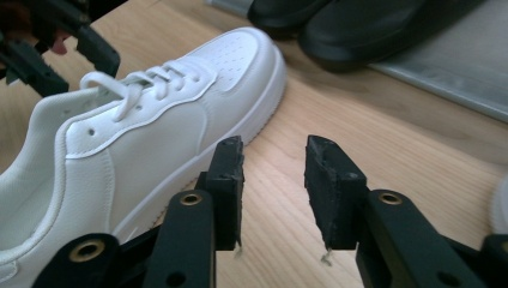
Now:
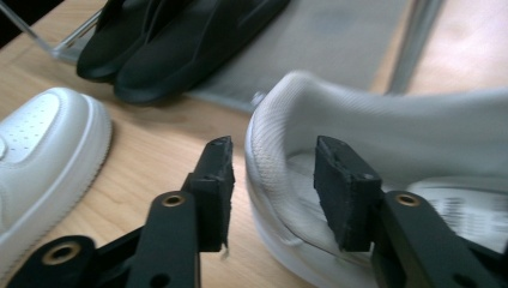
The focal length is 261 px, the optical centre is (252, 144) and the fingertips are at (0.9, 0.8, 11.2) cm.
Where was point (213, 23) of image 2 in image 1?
out of view
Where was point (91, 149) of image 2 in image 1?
[271, 97]
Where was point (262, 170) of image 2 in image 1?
out of view
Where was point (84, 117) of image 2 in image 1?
[273, 63]
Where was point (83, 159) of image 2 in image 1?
[264, 104]
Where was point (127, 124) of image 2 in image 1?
[295, 81]
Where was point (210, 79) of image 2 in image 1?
[401, 55]
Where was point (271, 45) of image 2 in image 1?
[476, 32]
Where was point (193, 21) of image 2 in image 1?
out of view
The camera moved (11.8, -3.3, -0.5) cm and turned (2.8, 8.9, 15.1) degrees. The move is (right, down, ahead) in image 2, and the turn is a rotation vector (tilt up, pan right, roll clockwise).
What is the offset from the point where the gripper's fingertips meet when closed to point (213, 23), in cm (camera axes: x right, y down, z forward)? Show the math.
Match in image 1: out of view, so can't triangulate
Depth by eye ~ 24.4 cm
Right of the camera = (x - centre x) * depth / focal length = (213 - 252) * 24.4 / 261 = -3.6 cm
Down from the camera = (y - centre y) * depth / focal length = (23 - 144) * 24.4 / 261 = -11.3 cm
From the fingertips = (right, down, depth) - fingertips = (-3.6, -11.3, 24.4) - (0.9, 0.8, 11.2) = (-4.5, -12.1, 13.2) cm
Would the fingertips close on that exact spot? no
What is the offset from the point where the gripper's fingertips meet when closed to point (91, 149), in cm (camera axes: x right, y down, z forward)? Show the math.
Match in image 1: (271, 97)
Lens distortion: small
With the camera's turn undone = (271, 97) rotated by (-2.8, -8.9, -15.1) degrees = (220, 112)
Shift in x = 220 - 91 = 129 px
Pixels from centre = 220 - 252 = -32 px
Depth = (focal length * move right - pixels from centre * move ahead) / shift = (261 * 11.8 - (-32) * (-0.5)) / 129 = (3079.8 - 16) / 129 = 3063.8 / 129 = 23.8 cm
Right of the camera ~ -14.9 cm
Down from the camera ~ 0.4 cm
From the fingertips = (right, down, depth) - fingertips = (-14.9, 0.4, 23.8) - (0.9, 0.8, 11.2) = (-15.8, -0.4, 12.6) cm
Would the fingertips close on that exact spot? no
